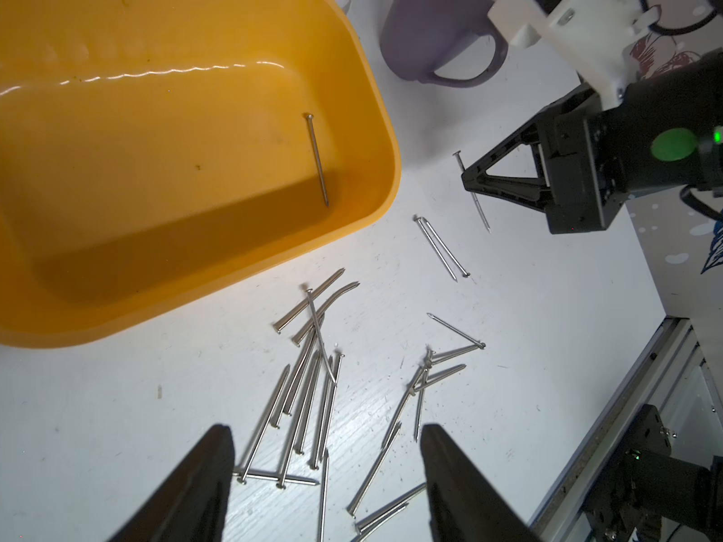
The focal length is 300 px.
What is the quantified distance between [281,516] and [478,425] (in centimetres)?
19.9

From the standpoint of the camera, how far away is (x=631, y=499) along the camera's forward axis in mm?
403

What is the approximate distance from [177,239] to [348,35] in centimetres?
17.6

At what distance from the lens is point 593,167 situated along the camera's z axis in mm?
171

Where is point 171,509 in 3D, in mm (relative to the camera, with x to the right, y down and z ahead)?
(-40, 47, 60)

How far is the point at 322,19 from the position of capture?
8.19 inches

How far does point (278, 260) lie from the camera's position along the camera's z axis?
0.163 m

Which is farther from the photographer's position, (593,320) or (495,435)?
(593,320)

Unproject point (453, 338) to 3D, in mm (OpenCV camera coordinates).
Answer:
(87, 62, 312)

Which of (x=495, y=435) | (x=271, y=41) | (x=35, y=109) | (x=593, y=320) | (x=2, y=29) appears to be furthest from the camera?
(x=593, y=320)

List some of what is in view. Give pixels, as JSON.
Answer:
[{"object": "storage box", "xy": [182, 290]}]

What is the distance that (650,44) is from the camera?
0.501 metres

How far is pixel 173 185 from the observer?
7.64 inches

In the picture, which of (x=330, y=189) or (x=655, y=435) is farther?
(x=655, y=435)

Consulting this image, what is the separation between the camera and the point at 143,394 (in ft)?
0.574

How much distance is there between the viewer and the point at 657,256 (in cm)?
59.2

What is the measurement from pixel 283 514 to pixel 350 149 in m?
0.258

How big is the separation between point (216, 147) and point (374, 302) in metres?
0.171
